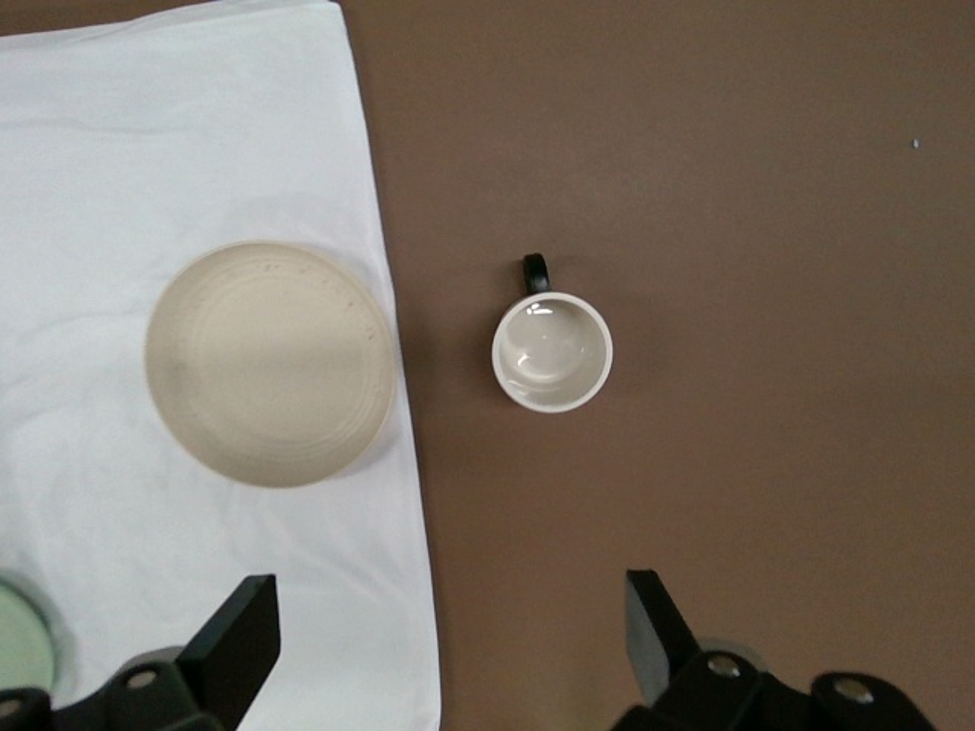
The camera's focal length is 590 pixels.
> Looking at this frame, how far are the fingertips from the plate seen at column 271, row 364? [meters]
~0.433 m
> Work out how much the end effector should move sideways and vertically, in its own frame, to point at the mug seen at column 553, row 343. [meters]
right by 0.072 m, up by 0.038 m
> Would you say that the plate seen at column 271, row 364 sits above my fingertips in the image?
yes
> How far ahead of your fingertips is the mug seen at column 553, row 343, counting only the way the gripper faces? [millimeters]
~389 mm
